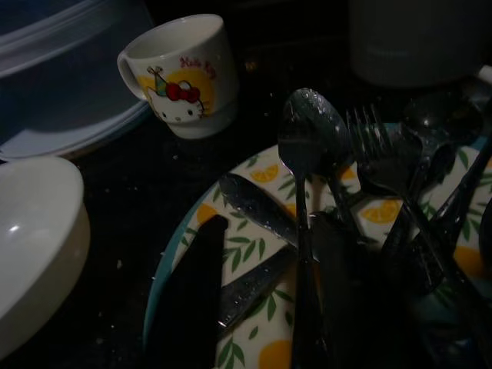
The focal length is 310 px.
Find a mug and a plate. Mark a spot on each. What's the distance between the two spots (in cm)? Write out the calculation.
Mug: at (181, 74), depth ~ 23.7 cm
Plate: at (231, 254), depth ~ 16.9 cm
Offset across the image ~ 12.9 cm
Depth offset = 23.7 - 16.9 = 6.8 cm
Distance = sqrt(offset across the image**2 + depth offset**2) = sqrt(12.9**2 + 6.8**2) = 14.6 cm
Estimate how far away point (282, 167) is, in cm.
20.4
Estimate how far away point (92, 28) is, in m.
0.26
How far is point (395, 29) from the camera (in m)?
0.24
